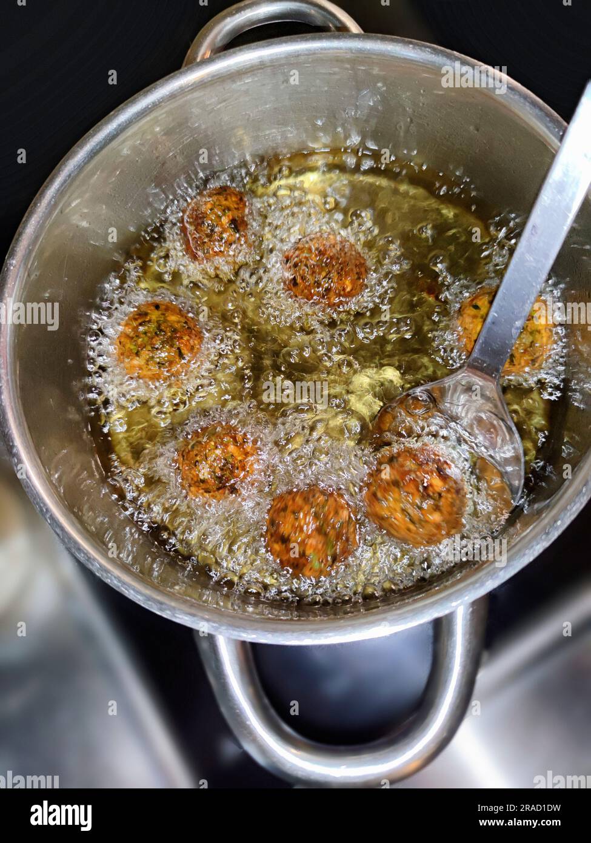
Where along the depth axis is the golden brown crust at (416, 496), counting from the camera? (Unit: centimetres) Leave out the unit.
30.5
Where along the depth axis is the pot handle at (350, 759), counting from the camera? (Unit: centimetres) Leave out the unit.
35.1
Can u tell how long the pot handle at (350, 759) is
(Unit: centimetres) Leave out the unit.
9.7
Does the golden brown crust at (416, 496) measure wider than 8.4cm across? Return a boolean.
False
